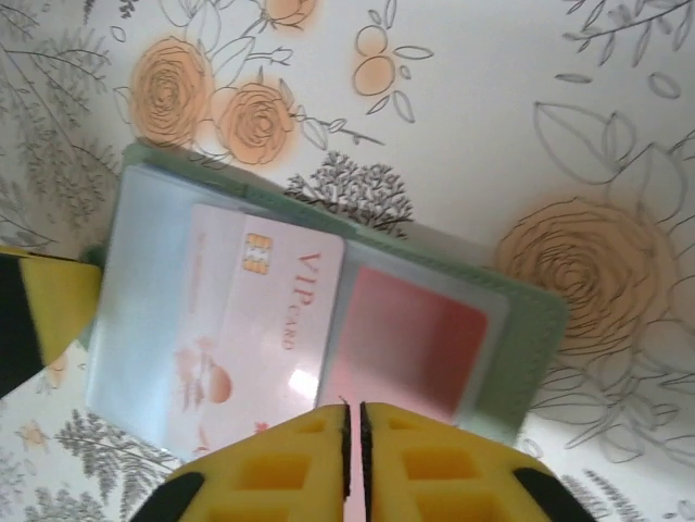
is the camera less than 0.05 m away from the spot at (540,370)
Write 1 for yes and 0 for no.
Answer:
0
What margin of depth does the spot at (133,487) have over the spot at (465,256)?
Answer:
~0.059 m
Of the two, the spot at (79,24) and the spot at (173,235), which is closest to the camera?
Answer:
The spot at (173,235)
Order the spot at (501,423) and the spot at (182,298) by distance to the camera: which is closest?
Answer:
The spot at (501,423)
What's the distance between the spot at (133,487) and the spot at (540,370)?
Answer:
~0.168 m
